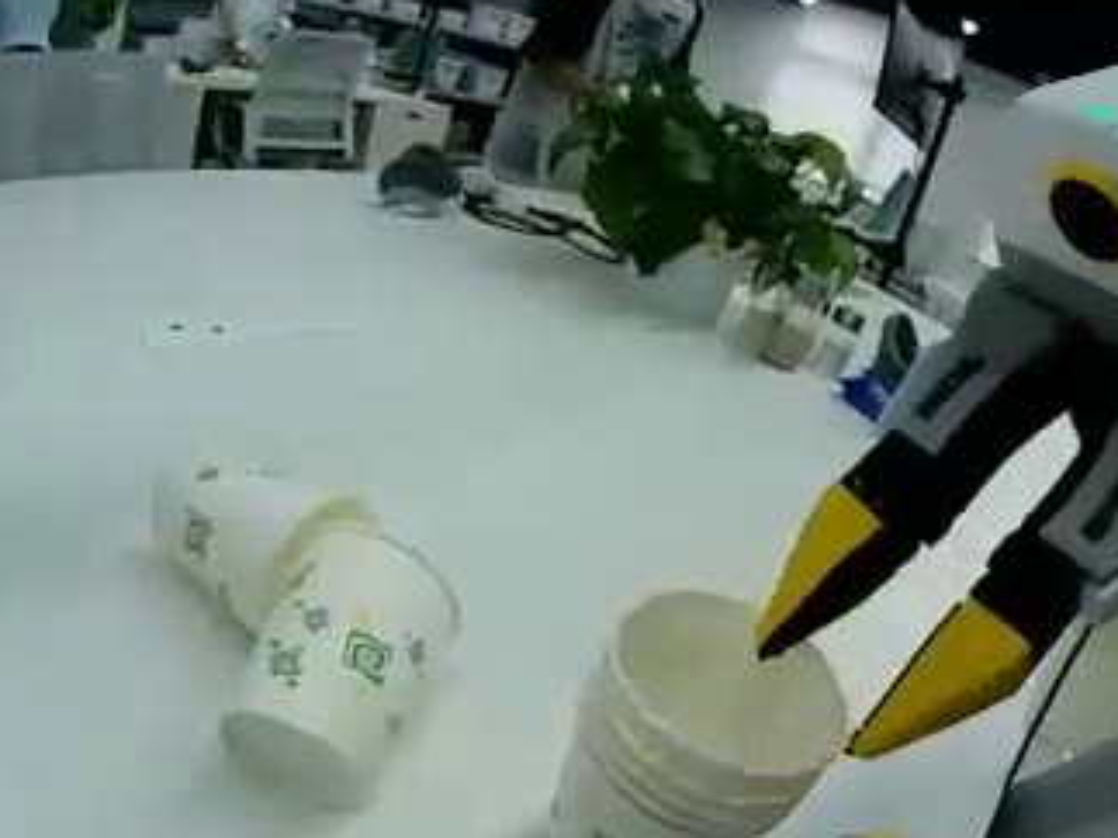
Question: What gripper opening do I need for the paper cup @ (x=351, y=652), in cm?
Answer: 6.1 cm

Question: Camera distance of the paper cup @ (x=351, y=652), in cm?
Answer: 23.7 cm

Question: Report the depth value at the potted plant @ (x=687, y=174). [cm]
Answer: 71.7 cm

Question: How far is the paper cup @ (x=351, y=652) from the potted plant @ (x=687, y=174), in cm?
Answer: 66.8 cm

